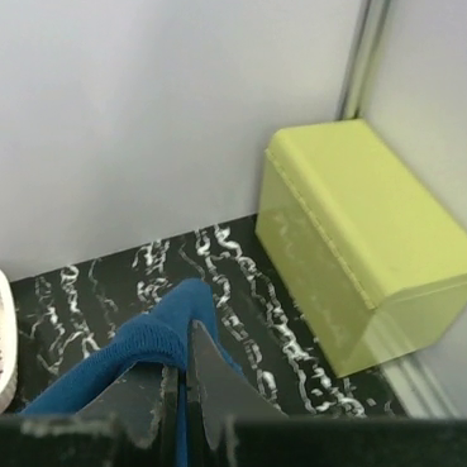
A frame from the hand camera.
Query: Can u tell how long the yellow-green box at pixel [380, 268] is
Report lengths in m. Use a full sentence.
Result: The object referred to as the yellow-green box at pixel [380, 268] is roughly 0.334 m long.
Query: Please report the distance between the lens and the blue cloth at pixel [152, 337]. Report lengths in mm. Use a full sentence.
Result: Relative to the camera, the blue cloth at pixel [152, 337] sits at a depth of 121 mm.
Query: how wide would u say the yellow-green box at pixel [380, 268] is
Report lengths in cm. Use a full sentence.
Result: The true width of the yellow-green box at pixel [380, 268] is 23.2 cm.
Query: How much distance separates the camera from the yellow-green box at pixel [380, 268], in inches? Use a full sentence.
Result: The camera is separated from the yellow-green box at pixel [380, 268] by 20.4 in.
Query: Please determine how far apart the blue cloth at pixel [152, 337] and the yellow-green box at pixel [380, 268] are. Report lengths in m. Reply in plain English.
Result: Straight-line distance, the blue cloth at pixel [152, 337] to the yellow-green box at pixel [380, 268]: 0.449 m.
